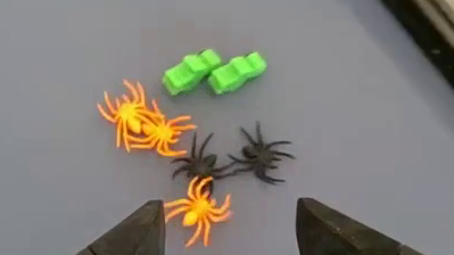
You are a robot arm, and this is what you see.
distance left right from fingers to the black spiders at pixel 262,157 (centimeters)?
Right by 2.7 centimeters
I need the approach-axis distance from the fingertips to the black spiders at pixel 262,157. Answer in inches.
3.7 inches
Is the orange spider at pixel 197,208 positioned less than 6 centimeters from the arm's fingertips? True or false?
False
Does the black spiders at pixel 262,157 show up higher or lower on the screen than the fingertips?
Higher
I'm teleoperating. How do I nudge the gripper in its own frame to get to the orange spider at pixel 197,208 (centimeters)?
Left by 0.9 centimeters, then down by 3.4 centimeters, then forward by 7.3 centimeters
